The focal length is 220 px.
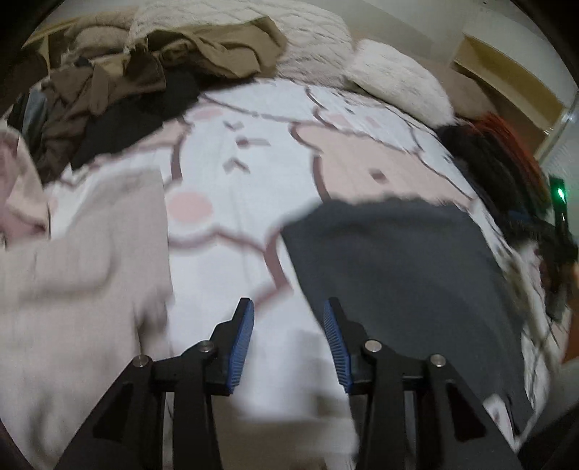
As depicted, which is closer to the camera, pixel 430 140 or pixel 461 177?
pixel 461 177

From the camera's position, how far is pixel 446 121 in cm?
45.4

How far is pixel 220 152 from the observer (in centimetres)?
24.6

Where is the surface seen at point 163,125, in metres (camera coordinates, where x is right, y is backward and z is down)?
(-0.186, -0.259, -0.184)

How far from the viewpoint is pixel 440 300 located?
17.8 cm

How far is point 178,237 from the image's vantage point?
7.03 inches

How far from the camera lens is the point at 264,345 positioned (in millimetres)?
145

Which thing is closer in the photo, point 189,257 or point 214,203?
point 189,257

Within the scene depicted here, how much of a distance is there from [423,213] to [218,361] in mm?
276

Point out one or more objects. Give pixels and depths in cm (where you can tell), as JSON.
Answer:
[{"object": "cartoon-print bedspread", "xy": [253, 174], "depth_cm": 23.5}, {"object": "dark grey garment", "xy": [405, 275], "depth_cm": 19.0}, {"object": "beige knit garment", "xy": [83, 275]}]

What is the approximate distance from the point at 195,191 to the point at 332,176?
0.158m

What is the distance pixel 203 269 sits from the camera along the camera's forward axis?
0.550ft

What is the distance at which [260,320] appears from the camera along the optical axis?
154 mm

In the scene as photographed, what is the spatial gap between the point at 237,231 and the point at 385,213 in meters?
0.157

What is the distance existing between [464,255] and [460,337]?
121 mm

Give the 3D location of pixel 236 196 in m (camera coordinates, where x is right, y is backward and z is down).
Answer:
(-0.051, -0.213, -0.051)

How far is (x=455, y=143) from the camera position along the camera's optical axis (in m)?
0.386
